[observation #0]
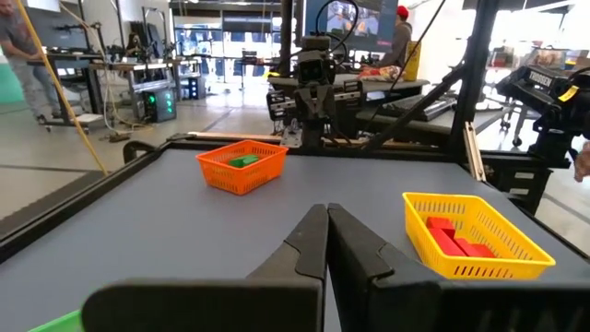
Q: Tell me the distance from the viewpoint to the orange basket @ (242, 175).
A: 509 mm.
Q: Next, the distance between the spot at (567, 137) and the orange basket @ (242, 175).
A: 772 mm.
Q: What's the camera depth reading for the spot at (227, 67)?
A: 4630 mm.
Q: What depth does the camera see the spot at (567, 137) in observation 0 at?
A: 707 mm.
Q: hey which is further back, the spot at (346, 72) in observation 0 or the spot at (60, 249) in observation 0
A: The spot at (346, 72) in observation 0.
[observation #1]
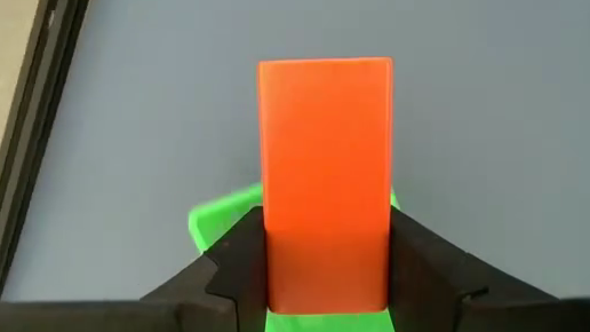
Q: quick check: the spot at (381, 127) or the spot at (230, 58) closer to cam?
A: The spot at (381, 127).
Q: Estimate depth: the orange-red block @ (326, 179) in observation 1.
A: 88 mm.
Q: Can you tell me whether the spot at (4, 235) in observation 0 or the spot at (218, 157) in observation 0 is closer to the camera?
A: The spot at (4, 235) in observation 0.
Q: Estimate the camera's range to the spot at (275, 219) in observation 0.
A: 459 mm.
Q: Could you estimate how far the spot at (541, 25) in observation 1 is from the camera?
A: 230 mm.
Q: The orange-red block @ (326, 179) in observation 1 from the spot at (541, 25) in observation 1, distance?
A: 222 mm.
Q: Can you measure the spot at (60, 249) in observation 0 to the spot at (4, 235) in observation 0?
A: 71 mm.
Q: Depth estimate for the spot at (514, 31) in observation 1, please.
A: 232 mm.
